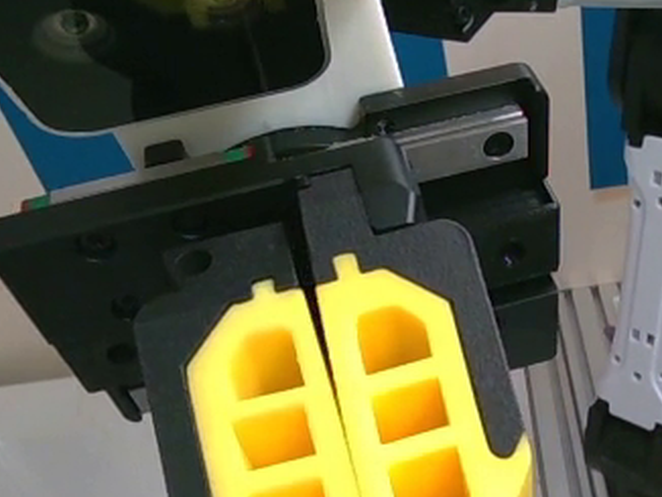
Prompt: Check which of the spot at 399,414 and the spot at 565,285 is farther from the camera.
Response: spot at 565,285

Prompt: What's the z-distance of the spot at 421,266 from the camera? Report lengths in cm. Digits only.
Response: 12.5

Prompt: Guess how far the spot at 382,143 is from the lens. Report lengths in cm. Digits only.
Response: 14.0

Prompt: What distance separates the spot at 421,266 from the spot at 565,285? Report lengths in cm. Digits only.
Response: 78.0

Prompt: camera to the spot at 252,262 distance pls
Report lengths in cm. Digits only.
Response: 13.3

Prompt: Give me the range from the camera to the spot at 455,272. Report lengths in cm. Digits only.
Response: 12.4

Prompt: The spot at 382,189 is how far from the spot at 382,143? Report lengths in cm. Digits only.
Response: 1.1

